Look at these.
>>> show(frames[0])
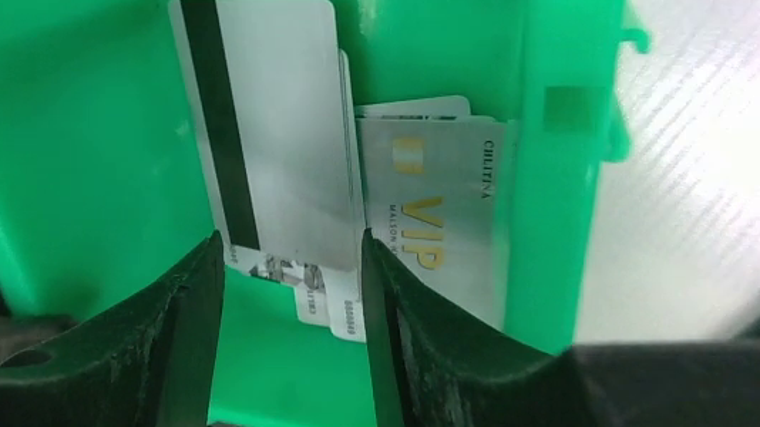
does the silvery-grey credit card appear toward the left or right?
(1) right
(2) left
2
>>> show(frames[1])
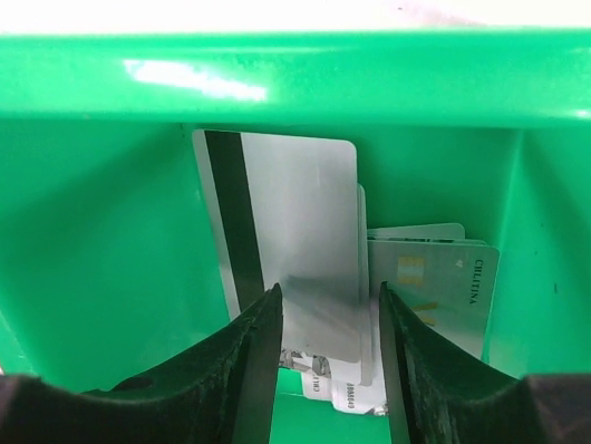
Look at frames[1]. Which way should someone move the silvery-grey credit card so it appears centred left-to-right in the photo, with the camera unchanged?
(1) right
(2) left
2
